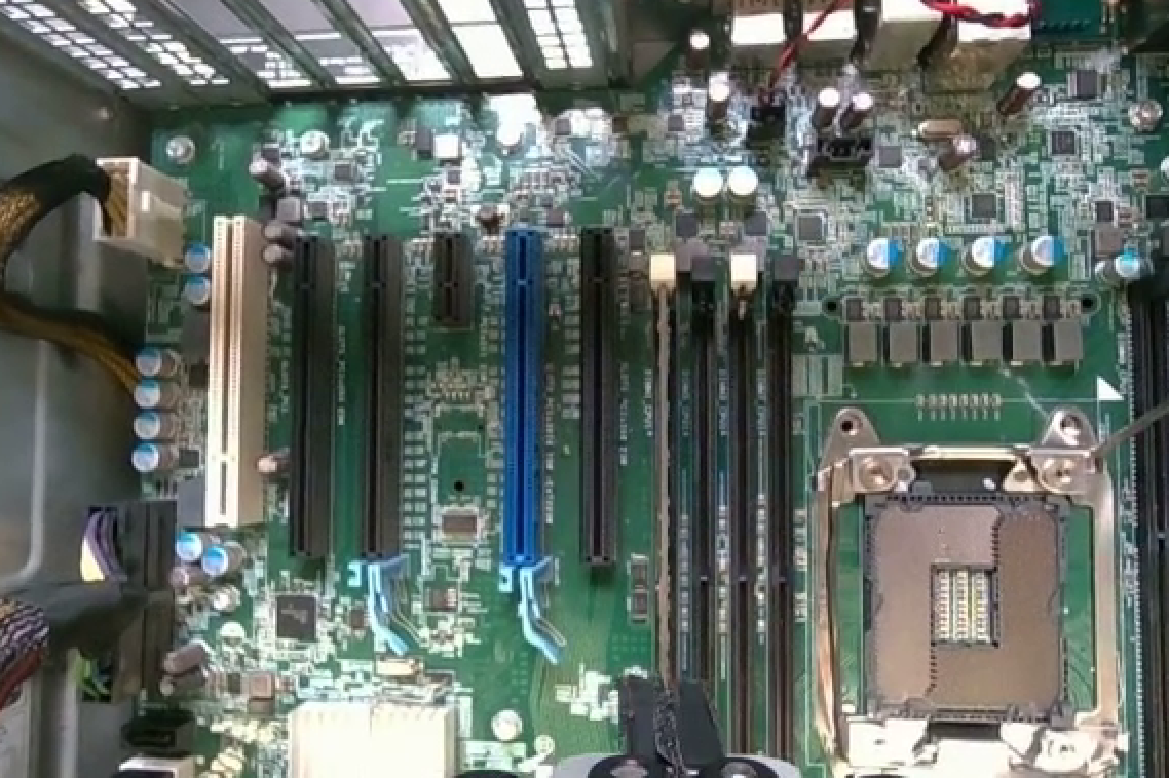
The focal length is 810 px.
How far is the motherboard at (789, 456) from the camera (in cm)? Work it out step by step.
True span ≈ 27.3 cm
Edges: (134, 461), (1143, 454)
Span in the image = √((1143 - 134)² + (461 - 454)²) = 1009 px
Depth = focal length × true span / span in the image = 810 × 27.3 / 1009 = 21.9 cm
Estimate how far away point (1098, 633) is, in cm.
20.7
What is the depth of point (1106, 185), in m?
0.21
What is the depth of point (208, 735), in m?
0.23
